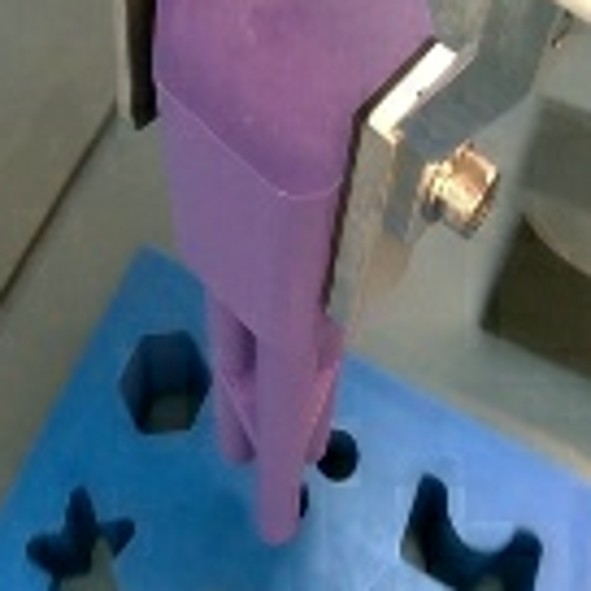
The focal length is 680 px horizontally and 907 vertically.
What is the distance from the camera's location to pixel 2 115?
0.373m

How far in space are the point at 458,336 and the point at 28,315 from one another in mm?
239

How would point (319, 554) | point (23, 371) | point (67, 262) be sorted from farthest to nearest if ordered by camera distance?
point (67, 262)
point (23, 371)
point (319, 554)

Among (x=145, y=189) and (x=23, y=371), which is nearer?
(x=23, y=371)

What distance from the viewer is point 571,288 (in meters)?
0.334

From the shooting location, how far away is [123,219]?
1.323 ft

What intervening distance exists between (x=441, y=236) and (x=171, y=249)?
15.5 cm

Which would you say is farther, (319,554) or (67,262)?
(67,262)

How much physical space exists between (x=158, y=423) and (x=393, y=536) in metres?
0.128

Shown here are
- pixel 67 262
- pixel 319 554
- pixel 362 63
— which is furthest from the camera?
pixel 67 262

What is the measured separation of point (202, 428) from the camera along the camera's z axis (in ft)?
0.966

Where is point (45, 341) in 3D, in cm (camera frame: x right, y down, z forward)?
(-14.0, 1.9, 36.7)

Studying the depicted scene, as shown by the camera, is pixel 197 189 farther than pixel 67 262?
No

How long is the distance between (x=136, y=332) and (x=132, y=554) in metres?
0.080

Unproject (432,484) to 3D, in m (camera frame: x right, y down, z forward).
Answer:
(0.057, 0.060, 0.294)

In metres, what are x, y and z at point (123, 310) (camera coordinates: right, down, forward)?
(-0.082, 0.006, 0.319)

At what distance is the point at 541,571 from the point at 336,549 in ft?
0.259

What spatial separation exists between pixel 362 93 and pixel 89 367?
0.683 feet

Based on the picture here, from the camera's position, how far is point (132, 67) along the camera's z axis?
0.156m

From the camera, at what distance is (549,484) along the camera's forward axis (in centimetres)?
29.1

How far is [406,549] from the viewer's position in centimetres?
31.4

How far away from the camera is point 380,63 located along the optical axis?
0.139 metres

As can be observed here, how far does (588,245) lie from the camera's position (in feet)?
1.293
